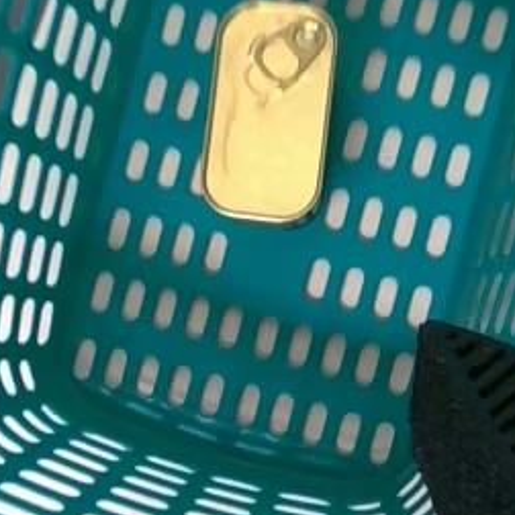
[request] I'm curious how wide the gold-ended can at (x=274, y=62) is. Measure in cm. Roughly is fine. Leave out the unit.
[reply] 5
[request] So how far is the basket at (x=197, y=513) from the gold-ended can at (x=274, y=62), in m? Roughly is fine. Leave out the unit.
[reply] 0.19
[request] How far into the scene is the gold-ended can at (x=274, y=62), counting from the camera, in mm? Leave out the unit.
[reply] 334
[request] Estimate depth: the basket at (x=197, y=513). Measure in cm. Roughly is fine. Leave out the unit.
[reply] 30
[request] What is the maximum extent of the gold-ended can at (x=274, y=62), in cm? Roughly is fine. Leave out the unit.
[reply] 9
